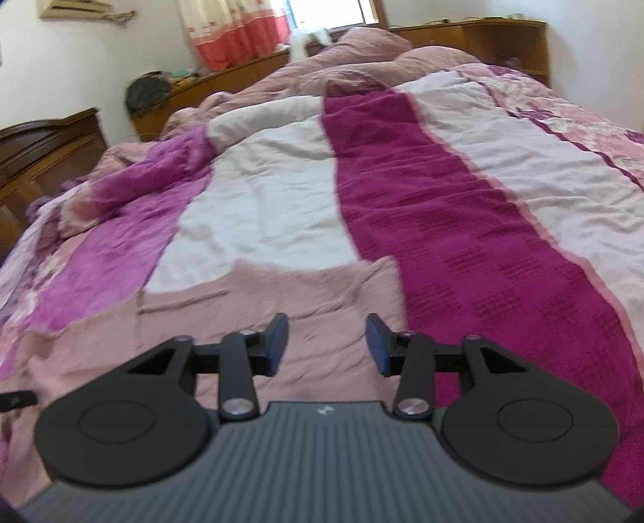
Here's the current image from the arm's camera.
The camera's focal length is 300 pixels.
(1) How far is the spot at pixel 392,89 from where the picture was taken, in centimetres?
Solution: 59.3 centimetres.
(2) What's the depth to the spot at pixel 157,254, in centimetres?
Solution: 41.5 centimetres.
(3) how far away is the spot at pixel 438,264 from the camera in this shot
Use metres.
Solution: 0.243 metres.
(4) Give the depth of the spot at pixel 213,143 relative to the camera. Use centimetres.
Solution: 63.6 centimetres.
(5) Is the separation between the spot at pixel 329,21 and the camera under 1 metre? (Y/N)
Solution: N.
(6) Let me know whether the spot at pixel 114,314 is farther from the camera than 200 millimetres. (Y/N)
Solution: Y.
